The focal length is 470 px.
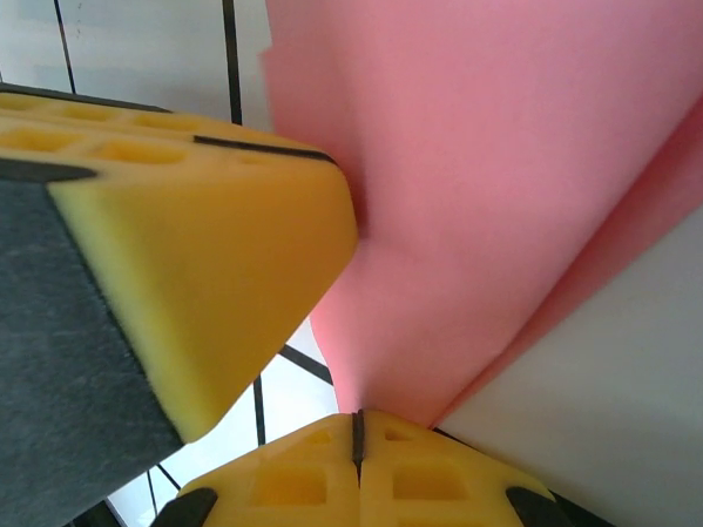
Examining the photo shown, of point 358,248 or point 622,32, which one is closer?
point 622,32

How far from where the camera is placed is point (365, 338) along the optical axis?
3.45 inches

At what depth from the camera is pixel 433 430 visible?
0.272 ft

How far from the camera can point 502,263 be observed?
6.5cm

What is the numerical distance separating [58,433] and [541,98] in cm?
7.0

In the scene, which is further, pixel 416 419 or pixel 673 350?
pixel 416 419

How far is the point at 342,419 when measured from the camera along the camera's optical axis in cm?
8.5

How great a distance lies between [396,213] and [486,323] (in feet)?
0.073

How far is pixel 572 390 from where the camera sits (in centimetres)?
6.3

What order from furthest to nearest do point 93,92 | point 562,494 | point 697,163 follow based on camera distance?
1. point 93,92
2. point 562,494
3. point 697,163

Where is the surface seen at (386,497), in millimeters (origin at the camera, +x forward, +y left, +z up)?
(62, -5, -31)

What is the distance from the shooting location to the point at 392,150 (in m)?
0.072

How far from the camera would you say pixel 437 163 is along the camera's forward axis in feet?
0.222

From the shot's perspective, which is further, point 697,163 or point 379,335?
point 379,335

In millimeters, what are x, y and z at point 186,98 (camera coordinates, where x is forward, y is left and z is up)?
(112, 40, 40)

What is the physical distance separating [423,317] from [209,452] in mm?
118

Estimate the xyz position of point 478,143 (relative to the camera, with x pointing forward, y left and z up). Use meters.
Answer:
(0.062, -0.017, 0.016)

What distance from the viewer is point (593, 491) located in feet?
0.211

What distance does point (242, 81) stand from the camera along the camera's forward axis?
3.74 inches

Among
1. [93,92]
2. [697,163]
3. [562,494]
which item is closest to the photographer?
[697,163]

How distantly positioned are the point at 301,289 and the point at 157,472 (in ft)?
0.626

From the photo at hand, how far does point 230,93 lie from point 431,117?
52mm

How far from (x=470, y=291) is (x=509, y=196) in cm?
1.6
